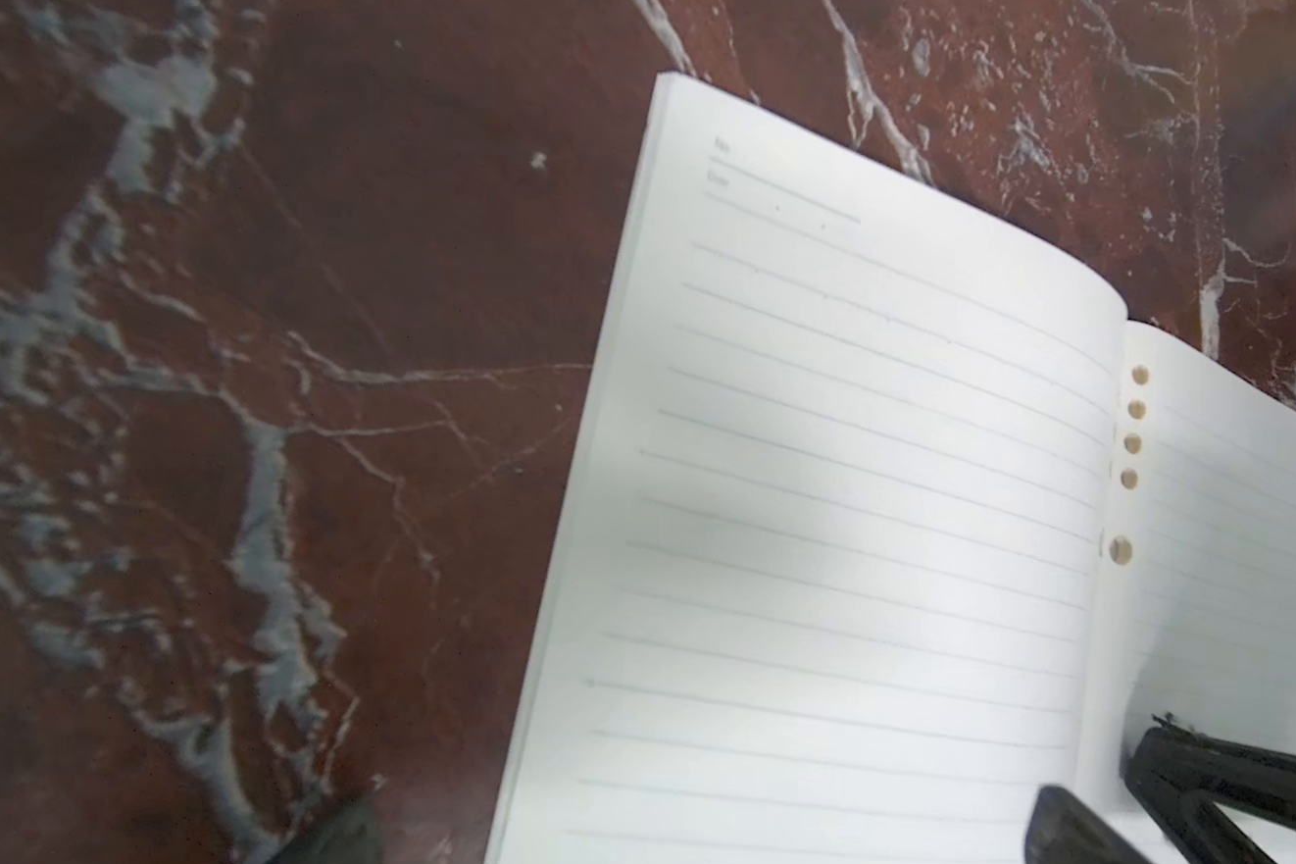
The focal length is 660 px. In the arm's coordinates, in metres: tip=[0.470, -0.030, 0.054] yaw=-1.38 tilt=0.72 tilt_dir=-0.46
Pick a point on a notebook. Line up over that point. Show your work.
Notebook: at (942, 529)
Where the gripper would land: (623, 745)
Offset right in the image ~ 0.080 m
Offset up in the image ~ 0.035 m
Image right, in the arm's axes = (cos(yaw), sin(yaw)) = (cos(-1.38), sin(-1.38)) = (0.190, -0.982)
Image up, in the arm's axes = (-sin(yaw), cos(yaw)) = (0.982, 0.190)
Move = offset right * image right + offset up * image up = 0.080 * (0.190, -0.982) + 0.035 * (0.982, 0.190) = (0.050, -0.072) m
New position = tip + move = (0.470, -0.030) + (0.050, -0.072) = (0.520, -0.102) m
Length of the move = sqrt(0.050**2 + (-0.072)**2) = 0.088 m
Lined up already (within 0.02 m)? 0.088 >= 0.02, so no
